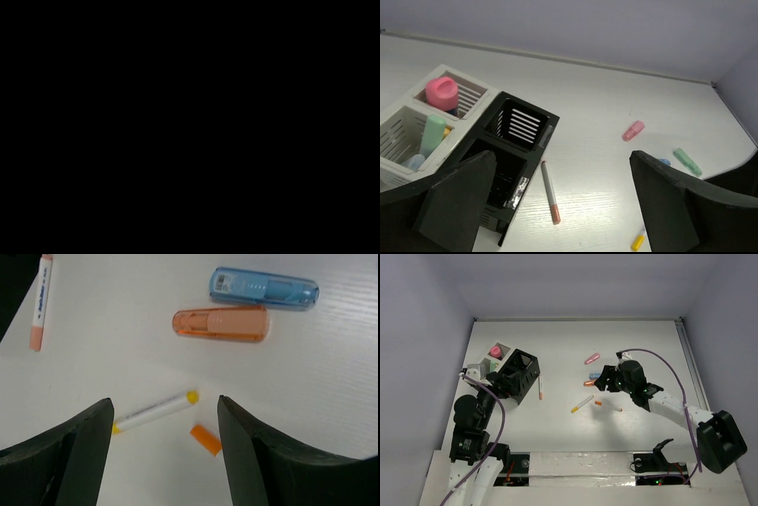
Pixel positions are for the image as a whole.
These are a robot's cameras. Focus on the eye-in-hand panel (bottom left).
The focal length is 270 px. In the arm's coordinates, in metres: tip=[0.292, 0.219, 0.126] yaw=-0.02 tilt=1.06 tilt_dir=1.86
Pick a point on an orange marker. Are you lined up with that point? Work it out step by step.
Orange marker: pixel (221, 324)
Spot straight below the gripper: (225, 401)
Error right in the image ≈ 0.005 m
Error up in the image ≈ 0.064 m
Image right, in the arm's axes = (cos(yaw), sin(yaw)) = (cos(-0.02), sin(-0.02)) = (1.000, -0.020)
Image up, in the arm's axes = (-sin(yaw), cos(yaw)) = (0.020, 1.000)
Move = error right × image right + error up × image up = 0.005 × (1.000, -0.020) + 0.064 × (0.020, 1.000) = (0.006, 0.064) m
Goal = tip + move = (0.292, 0.219) + (0.006, 0.064) = (0.298, 0.283) m
Length of the move = √(0.006² + 0.064²) = 0.064 m
Lined up (within 0.02 m)? 0.064 ≥ 0.02, so no
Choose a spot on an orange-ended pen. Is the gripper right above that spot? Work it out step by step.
Orange-ended pen: pixel (206, 439)
Spot straight below the gripper: (225, 401)
Error right in the image ≈ -0.016 m
Error up in the image ≈ -0.033 m
Image right, in the arm's axes = (cos(yaw), sin(yaw)) = (cos(-0.02), sin(-0.02)) = (1.000, -0.020)
Image up, in the arm's axes = (-sin(yaw), cos(yaw)) = (0.020, 1.000)
Move = error right × image right + error up × image up = -0.016 × (1.000, -0.020) + (-0.033) × (0.020, 1.000) = (-0.017, -0.033) m
Goal = tip + move = (0.292, 0.219) + (-0.017, -0.033) = (0.275, 0.186) m
Length of the move = √((-0.017)² + (-0.033)²) = 0.037 m
Lined up (within 0.02 m)? 0.037 ≥ 0.02, so no
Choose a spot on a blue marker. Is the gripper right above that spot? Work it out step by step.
Blue marker: pixel (264, 288)
Spot straight below the gripper: (225, 401)
Error right in the image ≈ 0.040 m
Error up in the image ≈ 0.087 m
Image right, in the arm's axes = (cos(yaw), sin(yaw)) = (cos(-0.02), sin(-0.02)) = (1.000, -0.020)
Image up, in the arm's axes = (-sin(yaw), cos(yaw)) = (0.020, 1.000)
Move = error right × image right + error up × image up = 0.040 × (1.000, -0.020) + 0.087 × (0.020, 1.000) = (0.042, 0.086) m
Goal = tip + move = (0.292, 0.219) + (0.042, 0.086) = (0.334, 0.305) m
Length of the move = √(0.042² + 0.086²) = 0.096 m
Lined up (within 0.02 m)? 0.096 ≥ 0.02, so no
